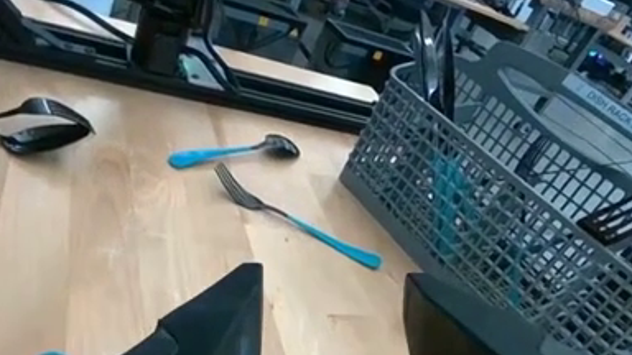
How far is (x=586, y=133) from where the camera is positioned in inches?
18.79

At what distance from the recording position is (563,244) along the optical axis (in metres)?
0.413

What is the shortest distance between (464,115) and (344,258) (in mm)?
199

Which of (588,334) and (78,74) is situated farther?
(78,74)

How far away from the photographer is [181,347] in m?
0.067

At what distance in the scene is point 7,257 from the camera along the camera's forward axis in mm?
325

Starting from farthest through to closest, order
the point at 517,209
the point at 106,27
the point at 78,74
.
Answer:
the point at 106,27 → the point at 78,74 → the point at 517,209

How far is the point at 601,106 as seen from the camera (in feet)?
1.539

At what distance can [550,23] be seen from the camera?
12.099 feet

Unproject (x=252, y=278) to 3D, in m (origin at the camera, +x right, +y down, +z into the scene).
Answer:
(-0.012, 0.018, 0.096)

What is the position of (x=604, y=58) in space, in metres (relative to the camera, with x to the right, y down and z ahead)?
(2.612, -1.079, 4.982)

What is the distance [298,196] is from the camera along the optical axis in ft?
1.733

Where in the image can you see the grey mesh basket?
[548,221]

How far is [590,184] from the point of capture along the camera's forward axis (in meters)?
0.473

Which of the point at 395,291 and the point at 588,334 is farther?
the point at 395,291

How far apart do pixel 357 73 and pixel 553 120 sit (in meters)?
2.106

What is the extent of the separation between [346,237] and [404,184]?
0.080 m

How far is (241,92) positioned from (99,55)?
0.529 ft
